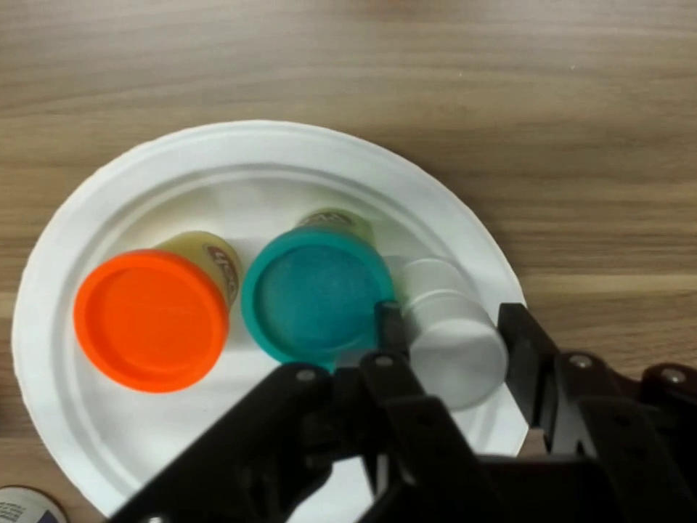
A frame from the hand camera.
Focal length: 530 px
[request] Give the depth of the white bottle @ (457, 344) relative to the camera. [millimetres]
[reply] 157 millimetres
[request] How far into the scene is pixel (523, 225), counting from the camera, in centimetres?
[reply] 21.8 centimetres
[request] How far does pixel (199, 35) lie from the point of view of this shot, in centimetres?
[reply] 19.6 centimetres
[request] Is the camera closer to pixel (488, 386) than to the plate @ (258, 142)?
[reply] Yes
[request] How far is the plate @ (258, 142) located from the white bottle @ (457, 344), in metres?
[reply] 0.103 metres
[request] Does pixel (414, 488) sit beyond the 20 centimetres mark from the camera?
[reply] No
